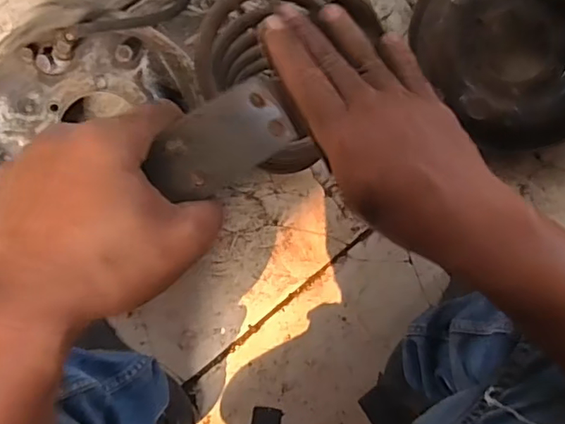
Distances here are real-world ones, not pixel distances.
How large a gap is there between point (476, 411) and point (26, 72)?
581mm

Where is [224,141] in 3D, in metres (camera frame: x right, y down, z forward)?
(-0.028, -0.035, 0.279)

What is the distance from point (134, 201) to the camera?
0.25 metres

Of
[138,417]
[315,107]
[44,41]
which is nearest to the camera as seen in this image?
[315,107]

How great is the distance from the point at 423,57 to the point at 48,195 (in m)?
0.57

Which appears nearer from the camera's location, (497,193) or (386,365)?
(497,193)

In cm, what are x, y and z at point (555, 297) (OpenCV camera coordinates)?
(13.3, 4.2, 24.8)

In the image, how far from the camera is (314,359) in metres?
0.69

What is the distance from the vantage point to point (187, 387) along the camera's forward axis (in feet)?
2.24

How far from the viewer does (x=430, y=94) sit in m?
0.31

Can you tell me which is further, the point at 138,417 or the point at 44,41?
the point at 44,41

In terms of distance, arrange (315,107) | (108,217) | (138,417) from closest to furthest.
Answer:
(108,217), (315,107), (138,417)

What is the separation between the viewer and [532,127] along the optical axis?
663 millimetres

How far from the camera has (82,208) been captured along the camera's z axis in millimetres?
239

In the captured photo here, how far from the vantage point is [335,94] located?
0.29 m

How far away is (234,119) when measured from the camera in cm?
28.3

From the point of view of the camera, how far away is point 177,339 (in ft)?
2.26

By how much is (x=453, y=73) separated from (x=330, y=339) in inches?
14.81

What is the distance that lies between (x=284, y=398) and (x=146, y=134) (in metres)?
0.51

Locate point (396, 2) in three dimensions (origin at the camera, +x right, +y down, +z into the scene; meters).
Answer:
(0.152, -0.275, 0.704)

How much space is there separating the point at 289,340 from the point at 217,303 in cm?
10.3

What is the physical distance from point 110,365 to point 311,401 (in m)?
0.26

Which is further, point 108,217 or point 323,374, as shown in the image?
point 323,374
